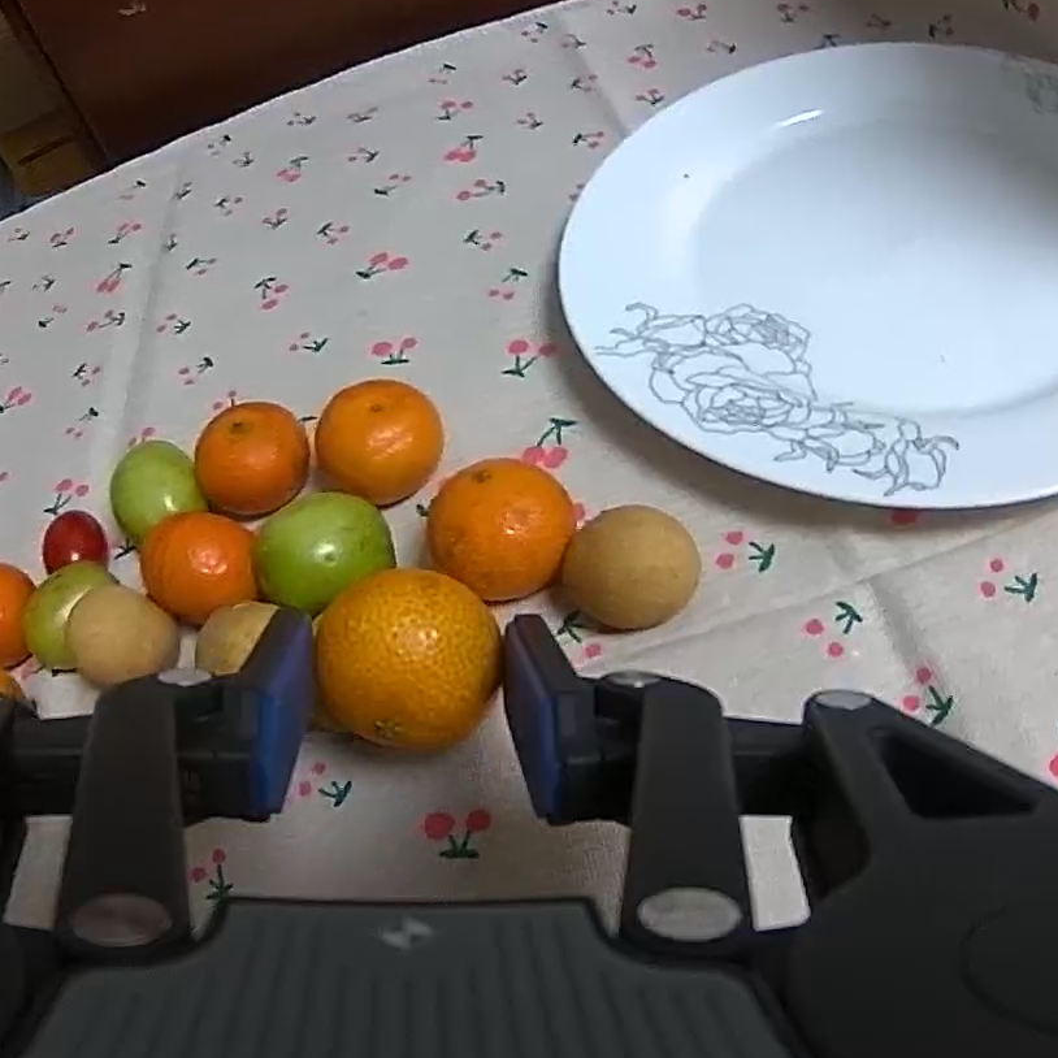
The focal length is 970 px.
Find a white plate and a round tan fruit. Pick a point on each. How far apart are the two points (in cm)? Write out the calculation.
White plate: at (896, 276), depth ~ 23.9 cm
Round tan fruit: at (628, 568), depth ~ 18.9 cm
Gap across the image ~ 11.3 cm
Depth gap = 23.9 - 18.9 = 5.0 cm
Distance = sqrt(gap across the image**2 + depth gap**2) = sqrt(11.3**2 + 5.0**2) = 12.4 cm
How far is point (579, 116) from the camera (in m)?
0.352
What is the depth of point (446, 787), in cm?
18.8
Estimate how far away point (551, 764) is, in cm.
10.1
